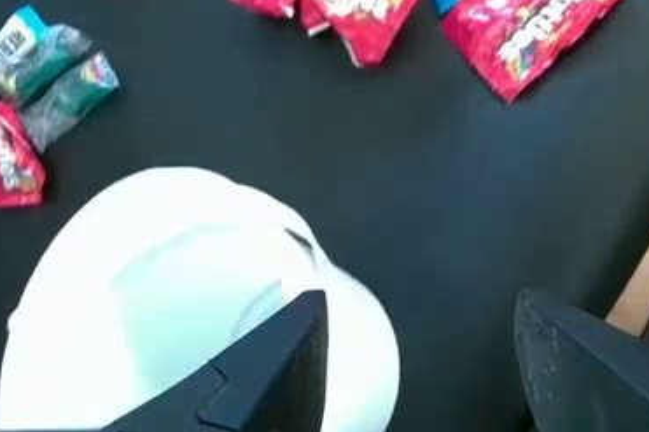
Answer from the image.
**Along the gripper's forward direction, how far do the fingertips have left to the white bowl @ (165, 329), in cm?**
Something like 15.1 centimetres.

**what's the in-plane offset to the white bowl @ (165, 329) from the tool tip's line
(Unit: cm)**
Jog 11.8 centimetres to the left and 10.0 centimetres down.

